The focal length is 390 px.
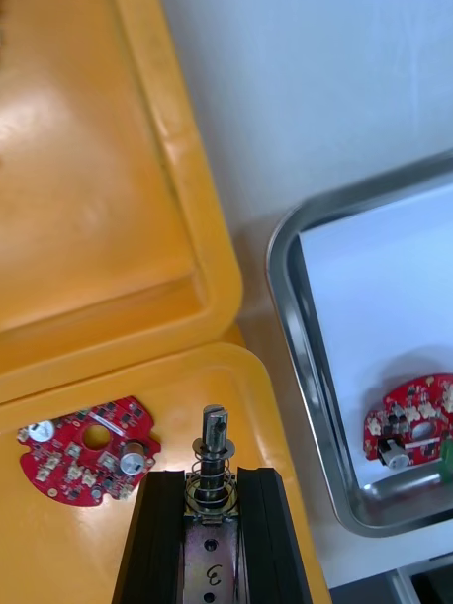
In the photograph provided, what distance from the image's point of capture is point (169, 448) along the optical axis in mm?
282

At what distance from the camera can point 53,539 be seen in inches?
11.62

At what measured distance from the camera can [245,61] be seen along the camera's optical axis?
21.5 centimetres

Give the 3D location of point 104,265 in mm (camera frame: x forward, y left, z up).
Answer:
(239, 76, 23)

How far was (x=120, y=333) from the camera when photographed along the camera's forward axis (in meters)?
0.191

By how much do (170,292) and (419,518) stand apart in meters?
0.247

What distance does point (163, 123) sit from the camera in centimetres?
15.9

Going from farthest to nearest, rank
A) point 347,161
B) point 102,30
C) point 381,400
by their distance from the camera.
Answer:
point 381,400 → point 347,161 → point 102,30

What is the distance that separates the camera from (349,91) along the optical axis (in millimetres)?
225

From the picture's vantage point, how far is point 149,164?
22.4 cm

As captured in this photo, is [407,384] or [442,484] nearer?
[407,384]

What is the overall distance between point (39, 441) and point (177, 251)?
0.520 feet

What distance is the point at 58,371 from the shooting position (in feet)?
0.618

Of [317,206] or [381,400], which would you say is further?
[381,400]

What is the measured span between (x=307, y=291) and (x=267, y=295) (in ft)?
0.084

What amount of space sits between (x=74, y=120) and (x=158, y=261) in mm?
93

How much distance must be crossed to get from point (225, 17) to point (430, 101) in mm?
129

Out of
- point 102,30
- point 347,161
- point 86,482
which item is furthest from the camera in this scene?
point 86,482

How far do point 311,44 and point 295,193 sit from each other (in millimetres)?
81

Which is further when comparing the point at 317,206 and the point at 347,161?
the point at 347,161

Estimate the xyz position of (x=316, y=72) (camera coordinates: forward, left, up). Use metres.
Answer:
(0.220, -0.051, 0.131)

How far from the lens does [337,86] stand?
22.3cm

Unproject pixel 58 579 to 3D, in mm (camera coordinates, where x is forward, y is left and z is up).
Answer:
(308, 135, -224)
